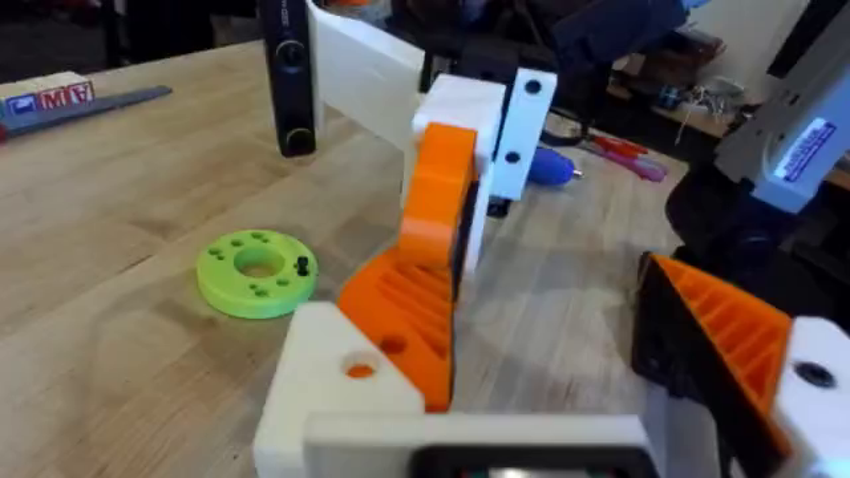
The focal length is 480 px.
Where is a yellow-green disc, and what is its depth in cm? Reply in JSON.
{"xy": [258, 266], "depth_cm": 39.9}
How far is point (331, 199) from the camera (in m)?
0.510
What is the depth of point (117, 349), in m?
0.313
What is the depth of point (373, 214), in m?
0.508
